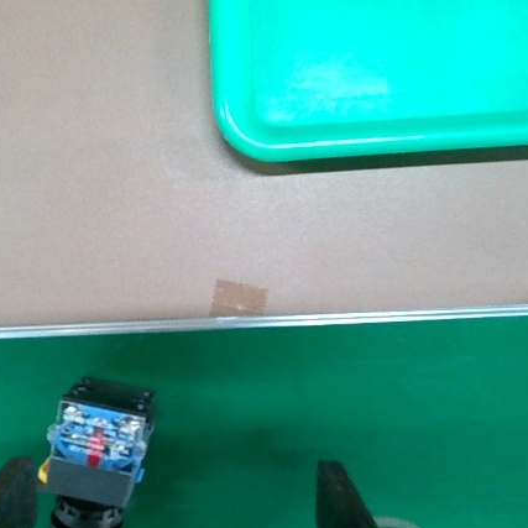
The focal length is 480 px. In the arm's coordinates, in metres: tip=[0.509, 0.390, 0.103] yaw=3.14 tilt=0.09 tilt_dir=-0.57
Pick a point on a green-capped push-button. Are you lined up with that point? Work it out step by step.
Green-capped push-button: at (95, 477)
Spot straight below the gripper: (192, 432)
Error right in the picture ≈ -0.029 m
Error up in the picture ≈ -0.002 m
Picture right, in the arm's axes = (cos(yaw), sin(yaw)) = (cos(3.14), sin(3.14)) = (-1.000, 0.002)
Picture up, in the arm's axes = (-sin(yaw), cos(yaw)) = (-0.002, -1.000)
Move = error right · picture right + error up · picture up = -0.029 · (-1.000, 0.002) + (-0.002) · (-0.002, -1.000) = (0.029, 0.002) m
Goal = tip + move = (0.509, 0.390) + (0.029, 0.002) = (0.538, 0.392) m
Length of the move = √(0.029² + 0.002²) = 0.029 m
Lined up (within 0.02 m)? 0.029 ≥ 0.02, so no
